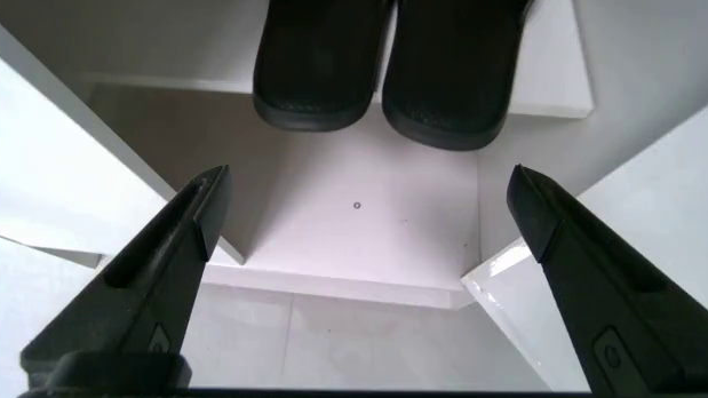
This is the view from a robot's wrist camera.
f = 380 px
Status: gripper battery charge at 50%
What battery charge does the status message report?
The status message reports a battery charge of 50%.
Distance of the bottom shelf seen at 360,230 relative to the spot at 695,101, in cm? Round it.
approx. 27 centimetres
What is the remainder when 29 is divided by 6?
The remainder is 5
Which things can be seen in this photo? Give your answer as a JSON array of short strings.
["pair of black shoes or slippers", "white cabinet with shelves", "open cabinet doors", "tiled floor", "black gripper fingers"]
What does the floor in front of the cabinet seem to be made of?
The floor seems to be made of smooth, pale tiles.
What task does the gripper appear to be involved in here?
Storing or retrieving footwear
